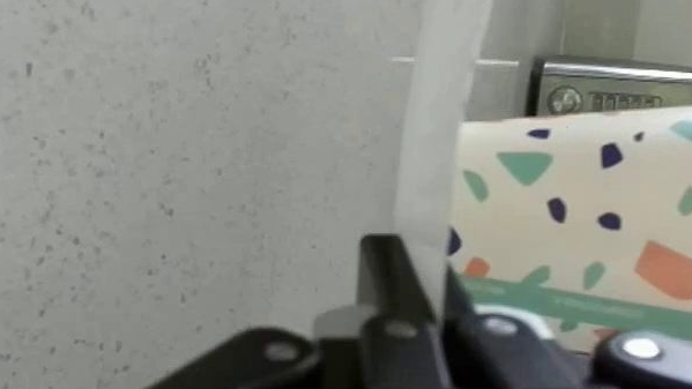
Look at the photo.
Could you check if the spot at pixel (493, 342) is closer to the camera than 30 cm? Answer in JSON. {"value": true}
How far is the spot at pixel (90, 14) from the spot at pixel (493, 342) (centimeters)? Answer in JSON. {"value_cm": 16.6}
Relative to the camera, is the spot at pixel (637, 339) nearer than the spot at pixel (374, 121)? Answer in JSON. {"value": true}
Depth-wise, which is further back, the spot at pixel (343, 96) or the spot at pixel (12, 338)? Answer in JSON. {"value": "spot at pixel (343, 96)"}
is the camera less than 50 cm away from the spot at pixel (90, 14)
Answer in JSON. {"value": true}
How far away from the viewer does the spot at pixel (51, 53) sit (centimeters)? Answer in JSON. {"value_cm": 22.6}
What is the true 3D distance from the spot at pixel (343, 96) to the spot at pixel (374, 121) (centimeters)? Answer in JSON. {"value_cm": 5.8}
